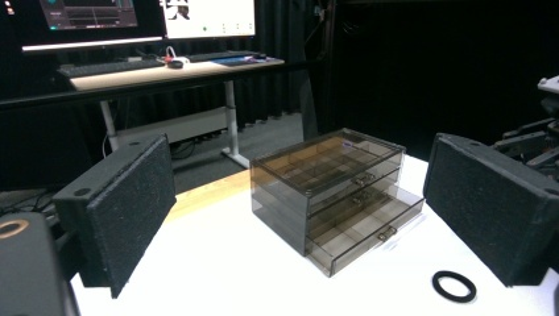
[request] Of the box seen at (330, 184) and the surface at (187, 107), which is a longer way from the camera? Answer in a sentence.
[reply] The surface at (187, 107) lies farther out.
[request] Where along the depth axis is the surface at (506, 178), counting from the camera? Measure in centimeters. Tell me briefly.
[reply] Close to 6.8 cm.
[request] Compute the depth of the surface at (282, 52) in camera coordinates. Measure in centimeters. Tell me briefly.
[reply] 262.2 cm.
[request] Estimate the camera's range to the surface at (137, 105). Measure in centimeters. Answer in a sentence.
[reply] The surface at (137, 105) sits about 203.1 cm away.
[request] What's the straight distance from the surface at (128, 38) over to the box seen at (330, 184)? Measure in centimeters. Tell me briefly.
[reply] ~148.2 cm
